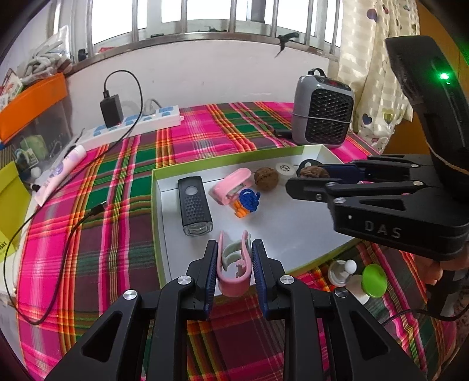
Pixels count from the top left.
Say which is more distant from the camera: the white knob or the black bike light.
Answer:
black bike light
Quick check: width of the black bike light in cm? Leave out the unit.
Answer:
2.7
